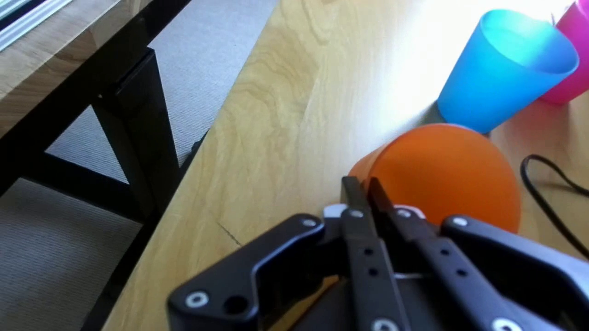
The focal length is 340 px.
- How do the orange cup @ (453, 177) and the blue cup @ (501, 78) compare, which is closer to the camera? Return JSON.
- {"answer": "orange cup"}
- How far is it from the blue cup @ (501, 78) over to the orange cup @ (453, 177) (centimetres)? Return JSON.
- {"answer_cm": 10.9}
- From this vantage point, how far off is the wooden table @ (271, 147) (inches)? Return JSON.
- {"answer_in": 10.2}
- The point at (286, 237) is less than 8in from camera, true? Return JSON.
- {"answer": true}
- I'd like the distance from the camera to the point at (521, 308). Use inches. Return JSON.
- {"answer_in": 3.0}
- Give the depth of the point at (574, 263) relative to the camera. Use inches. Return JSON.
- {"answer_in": 3.9}
